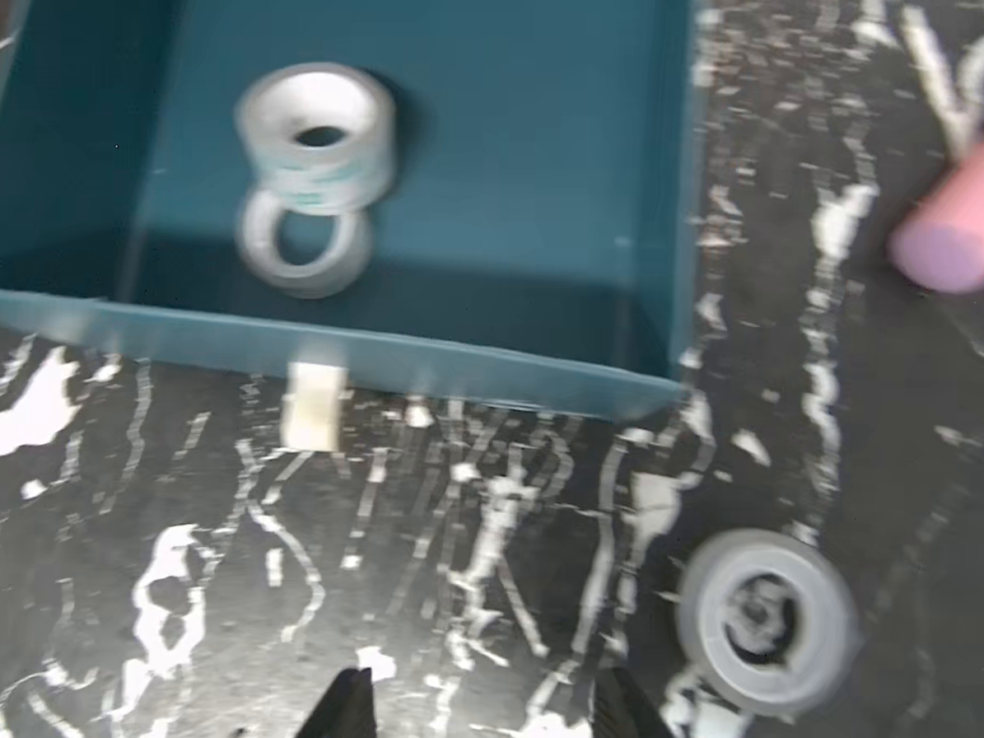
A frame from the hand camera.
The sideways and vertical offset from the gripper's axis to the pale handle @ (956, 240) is 5.4 in right and 2.0 in up.
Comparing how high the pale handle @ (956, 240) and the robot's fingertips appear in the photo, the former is higher.
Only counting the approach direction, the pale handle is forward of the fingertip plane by 3.9 in.
